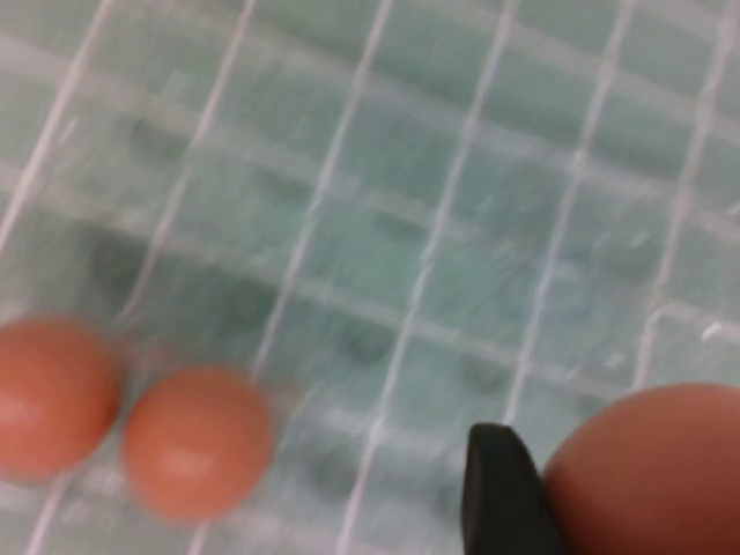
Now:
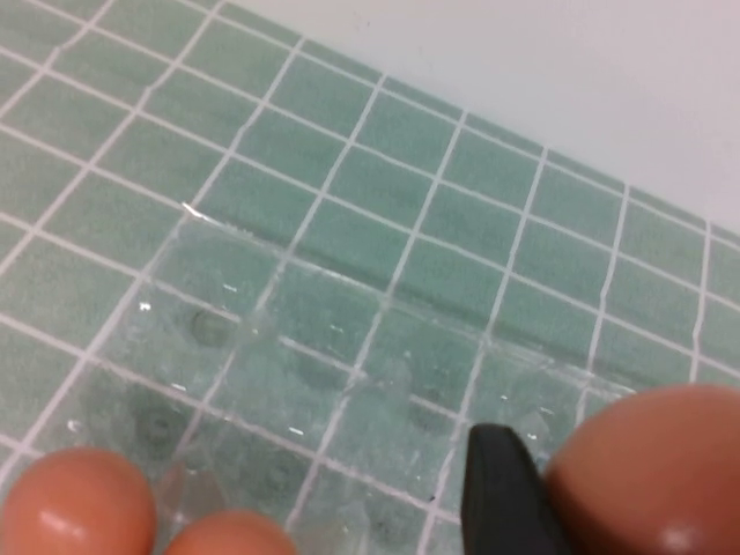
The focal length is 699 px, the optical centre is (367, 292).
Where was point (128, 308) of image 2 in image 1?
[58, 127]
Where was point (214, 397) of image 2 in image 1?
[168, 229]
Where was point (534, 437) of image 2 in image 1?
[510, 235]
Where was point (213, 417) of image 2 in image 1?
[167, 253]
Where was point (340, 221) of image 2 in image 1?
out of view
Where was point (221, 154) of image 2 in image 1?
out of view
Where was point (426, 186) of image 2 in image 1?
out of view
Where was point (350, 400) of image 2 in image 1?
[315, 215]
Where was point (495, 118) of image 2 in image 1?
out of view
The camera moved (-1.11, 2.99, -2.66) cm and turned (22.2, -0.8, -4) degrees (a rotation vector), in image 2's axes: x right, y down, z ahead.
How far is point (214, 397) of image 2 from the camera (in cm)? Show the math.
In image 1: (168, 229)
Lens distortion: small
With the camera's turn undone = (168, 229) rotated by (-22.2, 0.8, 4) degrees = (167, 492)
Parallax in y = 492 - 397 = 95 px
Pixels from centre = 492 - 292 = 200 px
Depth = (focal length * move down - pixels from centre * move ahead) / parallax = (699 * 2.99 - 200 * (-2.66)) / 95 = (2090.01 - (-532)) / 95 = 2622.01 / 95 = 27.6 cm
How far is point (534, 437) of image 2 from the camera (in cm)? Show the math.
In image 1: (510, 235)
Lens distortion: small
With the camera's turn undone = (510, 235) rotated by (-22.2, 0.8, 4) degrees = (521, 524)
Parallax in y = 524 - 437 = 87 px
Pixels from centre = 524 - 292 = 232 px
Depth = (focal length * move down - pixels from centre * move ahead) / parallax = (699 * 2.99 - 232 * (-2.66)) / 87 = (2090.01 - (-617.12)) / 87 = 2707.13 / 87 = 31.1 cm
